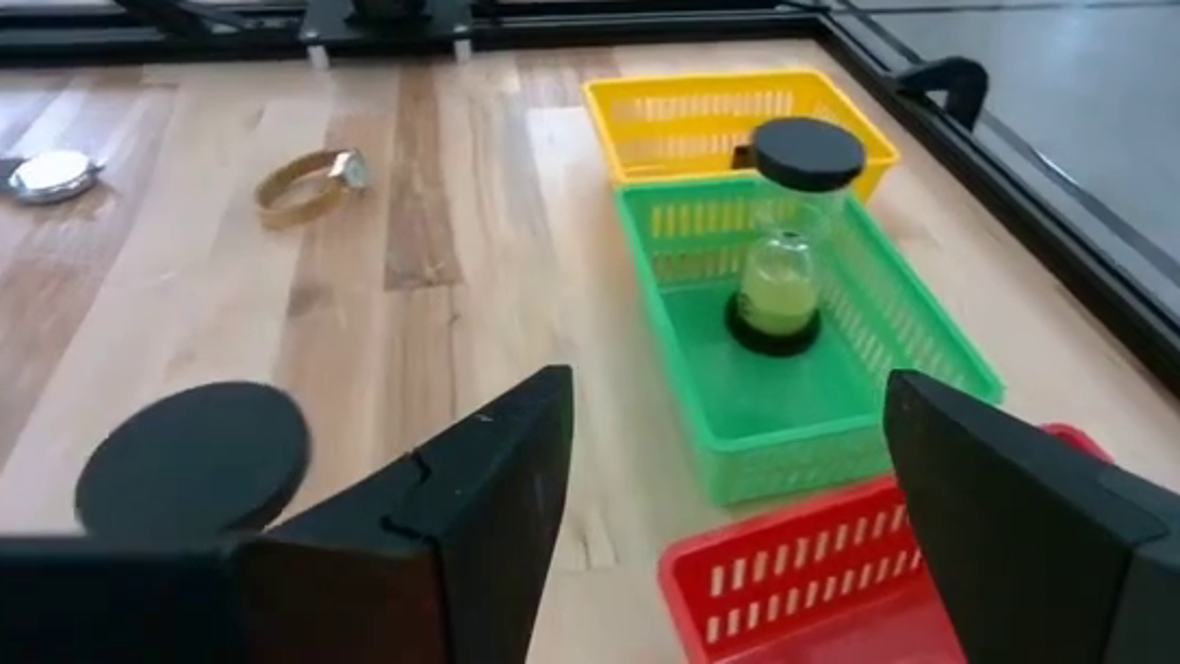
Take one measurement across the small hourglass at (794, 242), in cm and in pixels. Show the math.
Real size: about 10.7 cm
Endpoints: (778, 354), (812, 119)
Size in pixels = sqrt((812 - 778)^2 + (354 - 119)^2) = 237 px
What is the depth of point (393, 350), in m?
0.321
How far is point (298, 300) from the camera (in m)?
0.342
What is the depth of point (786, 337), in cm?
32.8
